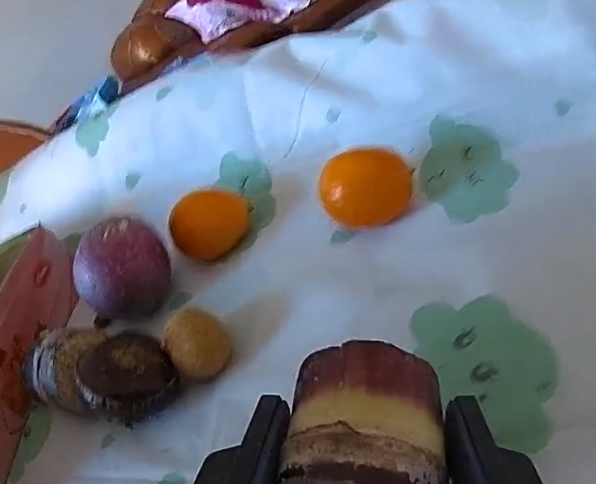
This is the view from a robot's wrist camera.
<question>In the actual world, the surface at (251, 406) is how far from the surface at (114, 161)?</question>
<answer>They're about 22 centimetres apart.</answer>
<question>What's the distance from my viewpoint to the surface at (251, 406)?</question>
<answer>I'd estimate 17 centimetres.</answer>
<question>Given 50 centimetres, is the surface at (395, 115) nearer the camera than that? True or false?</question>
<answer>True.</answer>
